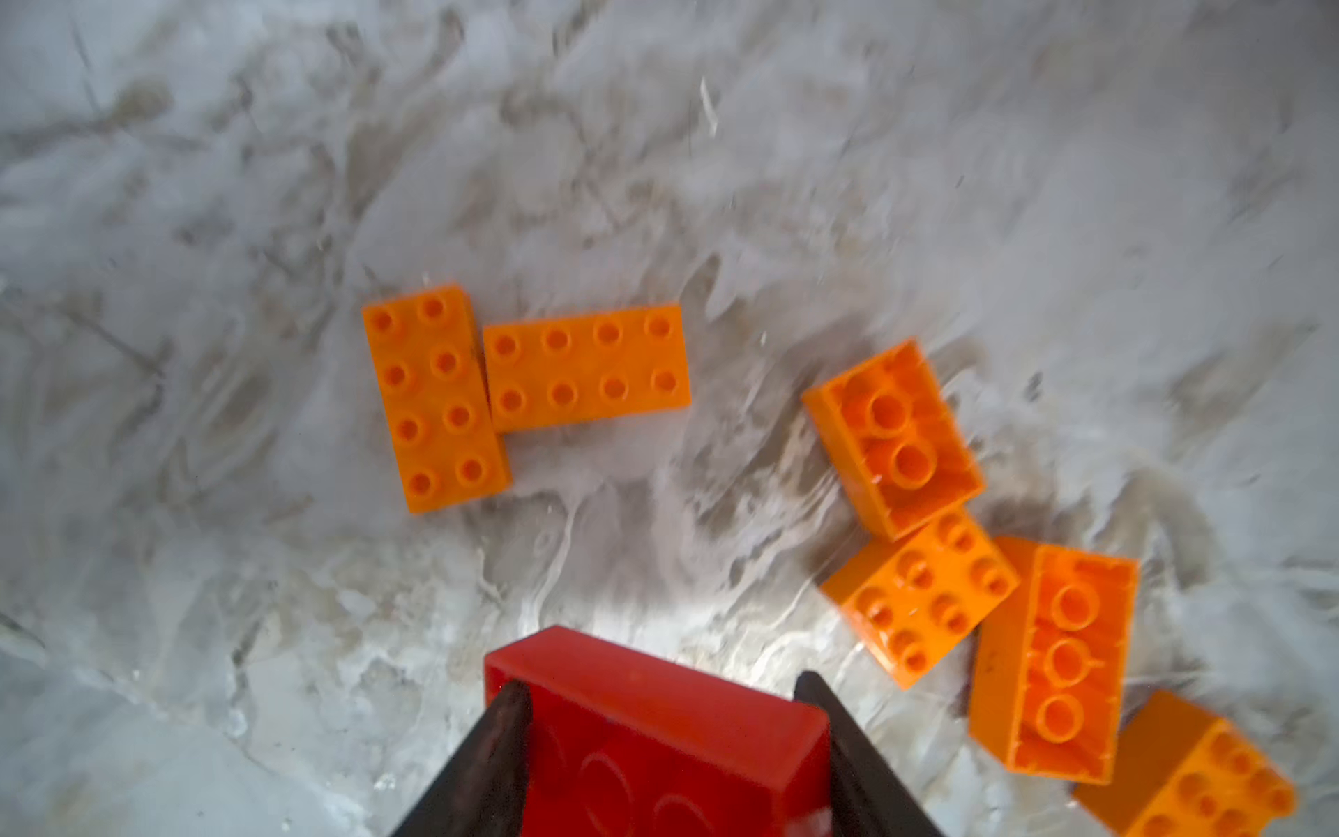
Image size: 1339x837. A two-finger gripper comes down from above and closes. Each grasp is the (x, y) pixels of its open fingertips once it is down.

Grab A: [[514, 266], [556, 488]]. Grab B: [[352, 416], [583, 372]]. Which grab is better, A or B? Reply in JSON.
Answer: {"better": "A", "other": "finger_hits_object"}

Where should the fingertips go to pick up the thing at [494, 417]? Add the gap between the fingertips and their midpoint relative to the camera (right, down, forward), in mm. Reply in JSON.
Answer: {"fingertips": [[520, 288], [563, 464]], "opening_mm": 56, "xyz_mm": [-39, -20, 155]}

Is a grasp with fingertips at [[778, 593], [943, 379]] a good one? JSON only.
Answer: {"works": true}

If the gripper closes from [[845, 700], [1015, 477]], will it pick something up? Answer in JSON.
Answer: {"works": true}

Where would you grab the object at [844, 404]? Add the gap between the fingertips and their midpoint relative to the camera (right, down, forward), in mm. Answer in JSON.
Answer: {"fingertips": [[840, 677], [998, 485]], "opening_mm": 80, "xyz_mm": [86, 43, 155]}

